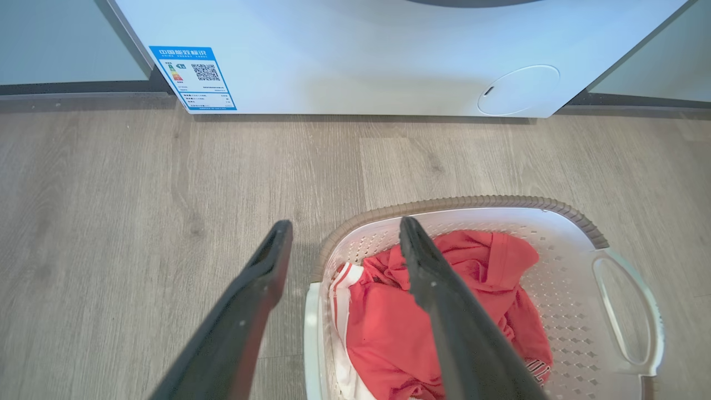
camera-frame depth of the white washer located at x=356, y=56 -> 31.6 cm.
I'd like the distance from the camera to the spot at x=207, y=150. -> 41.3 cm.
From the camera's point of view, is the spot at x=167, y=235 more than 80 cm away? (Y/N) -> N.
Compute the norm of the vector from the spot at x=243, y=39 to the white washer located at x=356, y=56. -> 12.4 cm.
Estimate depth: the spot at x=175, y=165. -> 40.0 cm.
